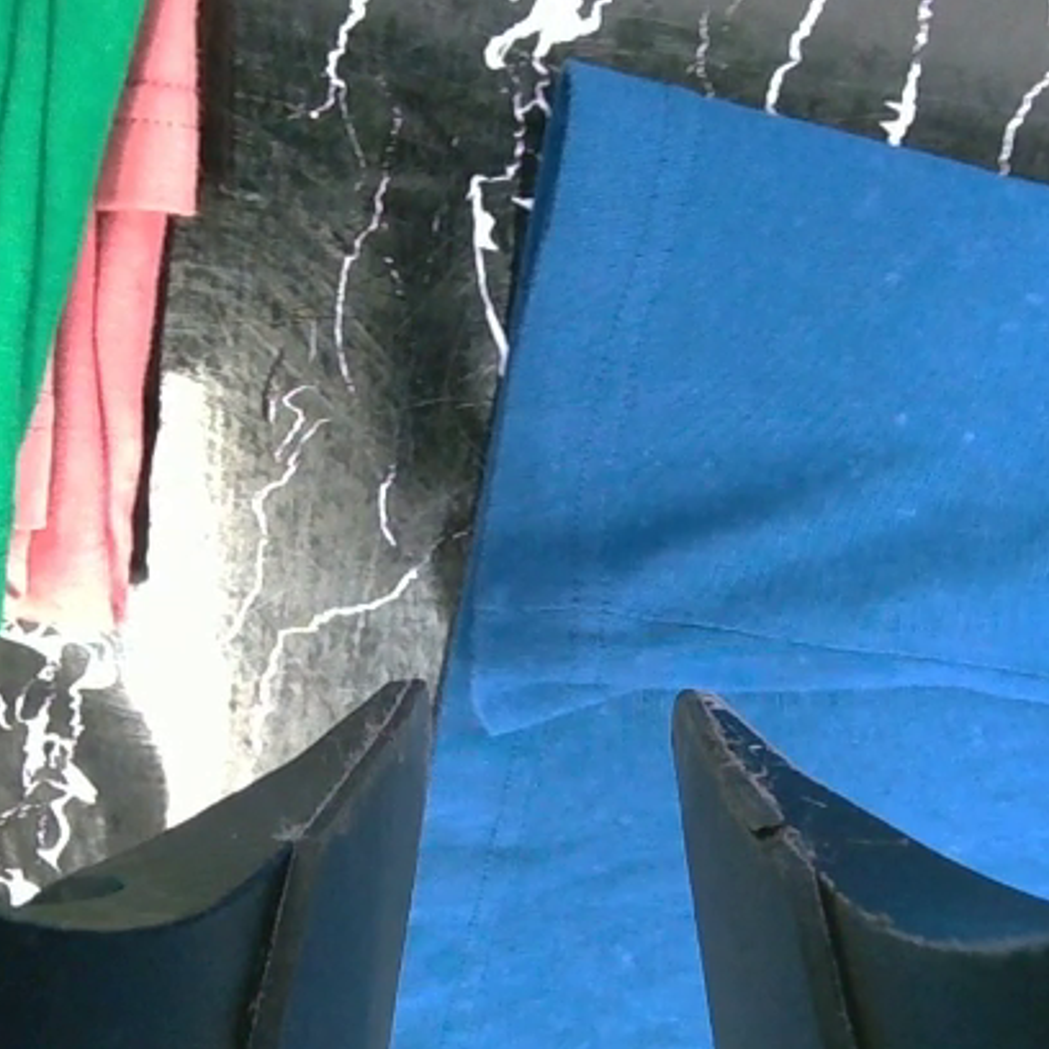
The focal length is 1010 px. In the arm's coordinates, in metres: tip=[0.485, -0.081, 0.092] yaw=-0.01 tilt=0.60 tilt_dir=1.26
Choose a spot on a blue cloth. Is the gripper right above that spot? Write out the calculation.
Blue cloth: at (924, 456)
Spot straight below the gripper: (495, 584)
Offset right in the image ≈ 0.100 m
Offset up in the image ≈ 0.023 m
Image right, in the arm's axes = (cos(yaw), sin(yaw)) = (cos(-0.01), sin(-0.01)) = (1.000, -0.010)
Image up, in the arm's axes = (-sin(yaw), cos(yaw)) = (0.010, 1.000)
Move = offset right × image right + offset up × image up = 0.100 × (1.000, -0.010) + 0.023 × (0.010, 1.000) = (0.100, 0.022) m
Target = tip + move = (0.485, -0.081) + (0.100, 0.022) = (0.585, -0.059) m
Distance to move = √(0.100² + 0.022²) = 0.102 m
Lined up (within 0.02 m)? 0.102 ≥ 0.02, so no
